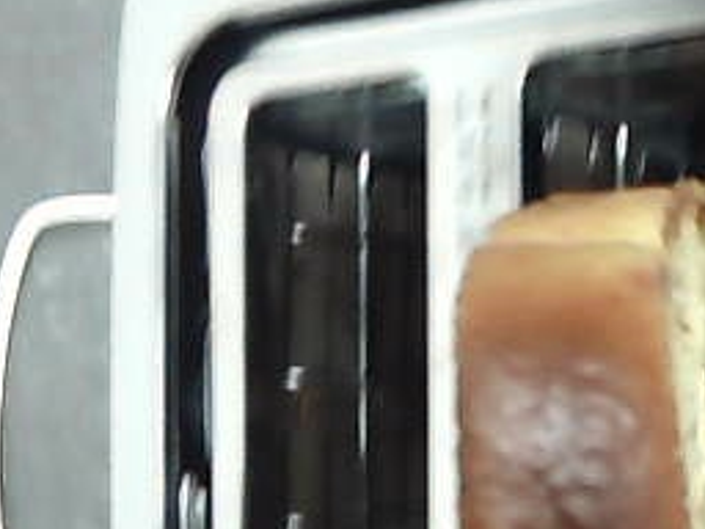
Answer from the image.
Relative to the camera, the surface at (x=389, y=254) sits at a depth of 245 mm.
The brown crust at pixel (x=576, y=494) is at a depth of 86 mm.
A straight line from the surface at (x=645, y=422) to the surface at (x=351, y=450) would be 150 mm long.
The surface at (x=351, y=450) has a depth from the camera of 234 mm.
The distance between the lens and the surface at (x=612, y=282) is 91 mm.
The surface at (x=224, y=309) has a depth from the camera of 221 mm.
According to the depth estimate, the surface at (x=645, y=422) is 87 mm from the camera.
